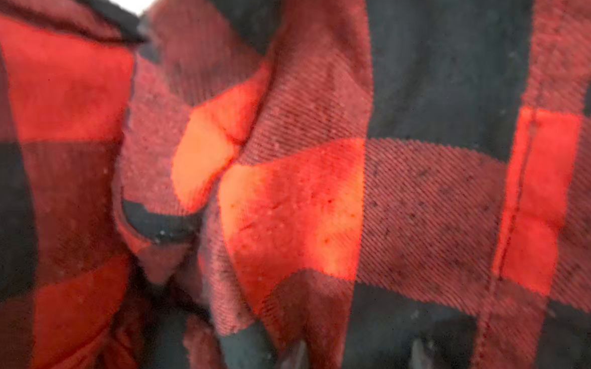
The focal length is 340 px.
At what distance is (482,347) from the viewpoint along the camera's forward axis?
0.08 m

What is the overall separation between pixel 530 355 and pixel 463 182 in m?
0.04

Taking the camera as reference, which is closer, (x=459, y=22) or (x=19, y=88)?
(x=459, y=22)

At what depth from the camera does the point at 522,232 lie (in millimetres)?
71

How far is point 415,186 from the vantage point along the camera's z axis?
0.248ft

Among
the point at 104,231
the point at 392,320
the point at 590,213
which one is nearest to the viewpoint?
the point at 590,213

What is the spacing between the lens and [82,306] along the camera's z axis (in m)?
0.11

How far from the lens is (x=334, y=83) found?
8.1 centimetres

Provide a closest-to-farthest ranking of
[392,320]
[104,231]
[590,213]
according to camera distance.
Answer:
[590,213], [392,320], [104,231]

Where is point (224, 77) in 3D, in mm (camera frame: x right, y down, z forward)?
(-16, -24, 82)

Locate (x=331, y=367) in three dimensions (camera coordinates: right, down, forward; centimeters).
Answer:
(1.0, 4.5, 9.0)

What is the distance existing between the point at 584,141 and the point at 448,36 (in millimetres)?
36

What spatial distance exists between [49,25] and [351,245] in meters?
0.10

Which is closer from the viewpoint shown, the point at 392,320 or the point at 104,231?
the point at 392,320

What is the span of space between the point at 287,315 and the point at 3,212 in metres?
0.07

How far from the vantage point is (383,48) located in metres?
0.08

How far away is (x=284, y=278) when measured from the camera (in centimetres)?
9.3

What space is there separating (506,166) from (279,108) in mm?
55

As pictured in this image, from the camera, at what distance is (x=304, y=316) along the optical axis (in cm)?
9.4

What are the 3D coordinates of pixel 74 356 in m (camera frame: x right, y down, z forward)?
(-0.061, 0.046, 0.113)

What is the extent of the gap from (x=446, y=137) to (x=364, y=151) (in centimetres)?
2.0

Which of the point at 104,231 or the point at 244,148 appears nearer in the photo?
the point at 244,148

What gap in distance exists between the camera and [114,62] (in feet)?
0.36
